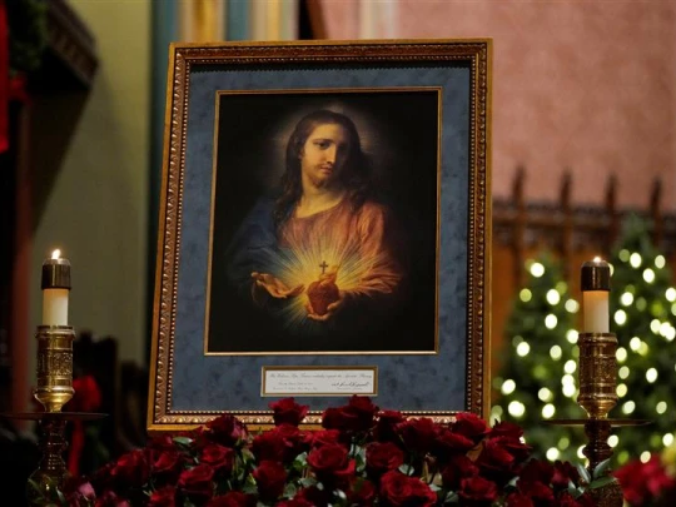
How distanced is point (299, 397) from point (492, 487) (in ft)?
2.00

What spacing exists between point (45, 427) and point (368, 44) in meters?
0.90

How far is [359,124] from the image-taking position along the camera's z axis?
260cm

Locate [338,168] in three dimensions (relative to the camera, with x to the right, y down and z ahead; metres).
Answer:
(0.00, -0.15, 2.58)

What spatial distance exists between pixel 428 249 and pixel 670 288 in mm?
10469

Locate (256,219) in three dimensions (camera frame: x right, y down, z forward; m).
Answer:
(-0.14, -0.06, 2.59)

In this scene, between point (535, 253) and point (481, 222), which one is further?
point (535, 253)

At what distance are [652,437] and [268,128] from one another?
983 centimetres

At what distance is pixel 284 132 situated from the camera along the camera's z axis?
2.63 metres

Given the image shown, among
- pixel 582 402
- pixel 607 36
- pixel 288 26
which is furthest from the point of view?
pixel 607 36

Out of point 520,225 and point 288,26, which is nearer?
point 288,26

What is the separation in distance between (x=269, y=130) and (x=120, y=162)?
446 cm

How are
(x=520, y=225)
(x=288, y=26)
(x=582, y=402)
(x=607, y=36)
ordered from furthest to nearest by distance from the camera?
(x=607, y=36) → (x=520, y=225) → (x=288, y=26) → (x=582, y=402)

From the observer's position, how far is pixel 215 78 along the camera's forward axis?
2.67 meters

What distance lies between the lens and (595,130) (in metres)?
16.0

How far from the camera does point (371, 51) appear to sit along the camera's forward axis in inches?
104

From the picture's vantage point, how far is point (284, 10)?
6.03 meters

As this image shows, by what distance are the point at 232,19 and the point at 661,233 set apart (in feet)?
31.9

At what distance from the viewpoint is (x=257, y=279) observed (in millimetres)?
2552

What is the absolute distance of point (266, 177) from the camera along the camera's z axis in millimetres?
2618

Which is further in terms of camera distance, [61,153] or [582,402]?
[61,153]

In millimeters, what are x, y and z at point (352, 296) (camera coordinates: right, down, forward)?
(25, 73, 2518)

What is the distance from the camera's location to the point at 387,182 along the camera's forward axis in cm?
257
